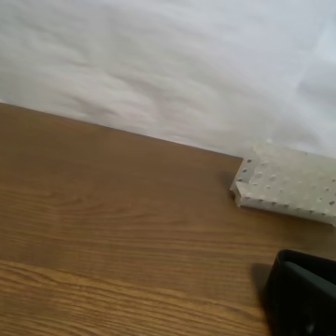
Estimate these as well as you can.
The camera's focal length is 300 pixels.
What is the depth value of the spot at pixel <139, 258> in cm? roughly 34.2 cm
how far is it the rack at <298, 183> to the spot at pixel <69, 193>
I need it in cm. roughly 34.9 cm
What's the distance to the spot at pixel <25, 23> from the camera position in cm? roughly 51.5 cm
